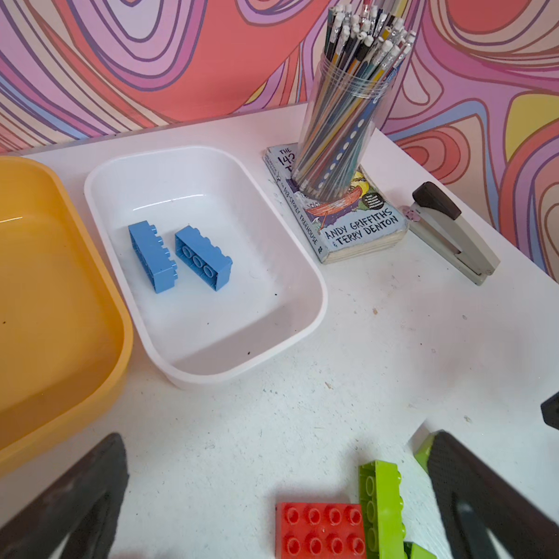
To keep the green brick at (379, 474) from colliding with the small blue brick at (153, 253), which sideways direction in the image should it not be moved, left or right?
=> Left.
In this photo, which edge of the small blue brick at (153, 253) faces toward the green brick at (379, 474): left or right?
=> Right.
